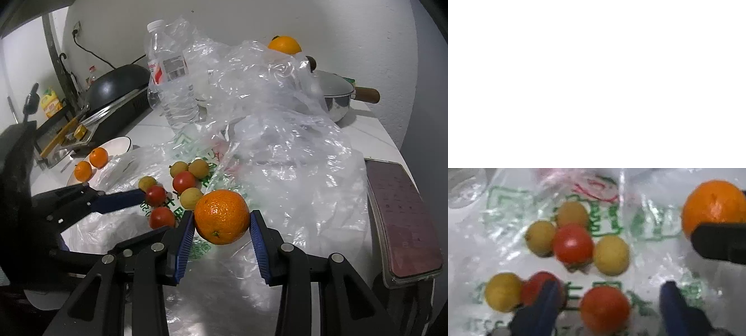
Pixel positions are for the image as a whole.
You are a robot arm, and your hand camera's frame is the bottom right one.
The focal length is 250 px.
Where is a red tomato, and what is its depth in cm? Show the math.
Pixel: (605, 308)
Endpoints: (582, 321), (629, 300)
Size in pixels = sqrt((629 - 582)**2 + (321 - 300)**2) = 51 px
Real size ~ 2.7 cm
Distance = focal length * real size / size in pixels = 250 * 2.7 / 51 = 13.2 cm
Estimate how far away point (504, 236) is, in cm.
18.9
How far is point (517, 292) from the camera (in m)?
0.14
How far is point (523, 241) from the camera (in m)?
0.19
